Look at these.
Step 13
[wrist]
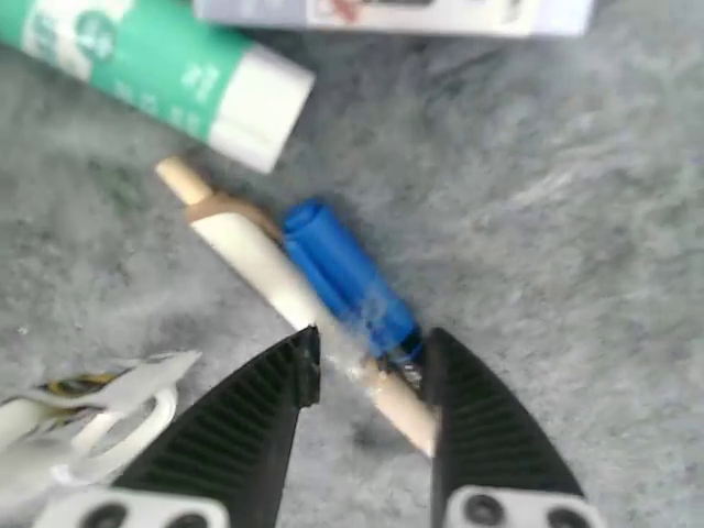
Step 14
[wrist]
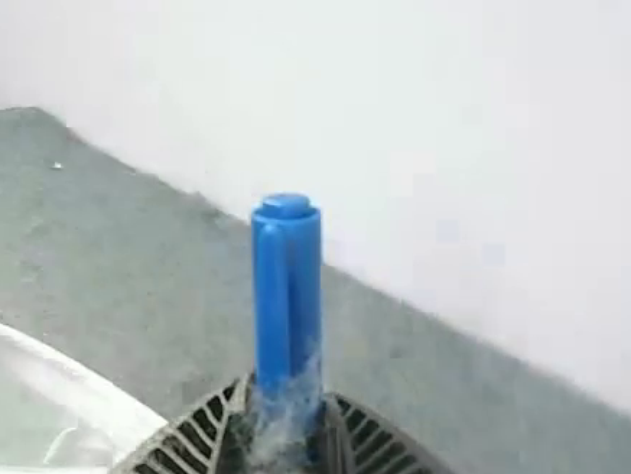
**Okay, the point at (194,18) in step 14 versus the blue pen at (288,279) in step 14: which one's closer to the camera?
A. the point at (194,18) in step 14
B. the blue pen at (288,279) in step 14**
B

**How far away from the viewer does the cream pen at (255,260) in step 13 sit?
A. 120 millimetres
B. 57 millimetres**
A

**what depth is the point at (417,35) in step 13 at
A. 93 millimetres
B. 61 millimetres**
A

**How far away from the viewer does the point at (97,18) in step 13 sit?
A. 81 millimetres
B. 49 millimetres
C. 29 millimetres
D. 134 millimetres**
A

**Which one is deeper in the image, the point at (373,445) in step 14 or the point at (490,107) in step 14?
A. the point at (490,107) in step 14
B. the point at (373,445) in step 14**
A

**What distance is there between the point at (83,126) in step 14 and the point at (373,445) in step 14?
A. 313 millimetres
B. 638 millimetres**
B

